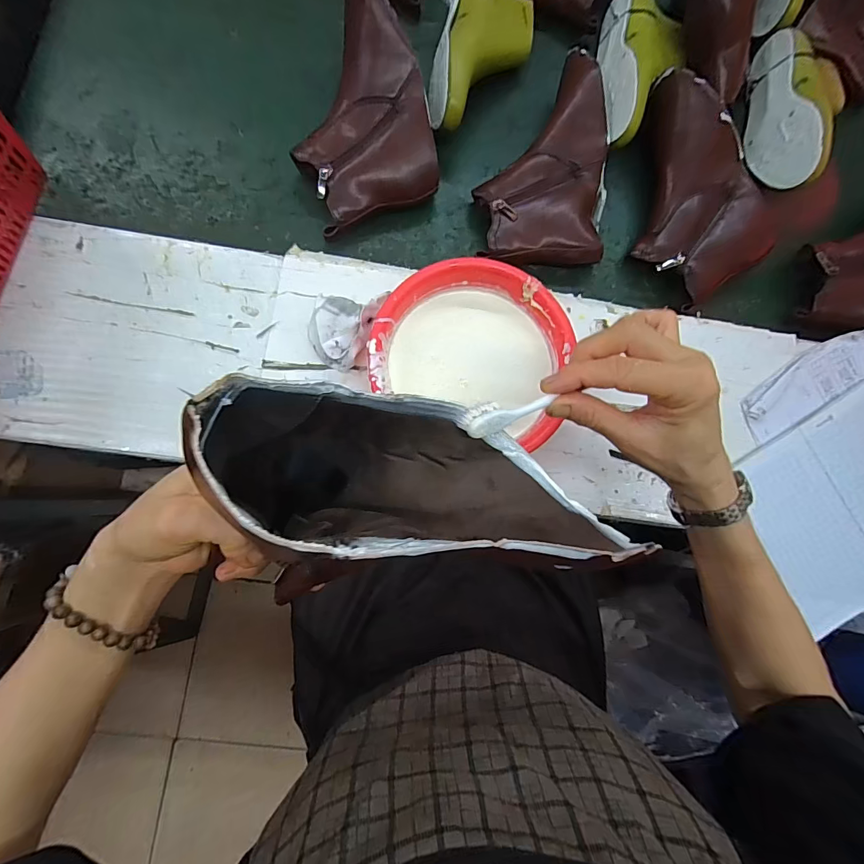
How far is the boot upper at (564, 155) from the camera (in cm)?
48.9
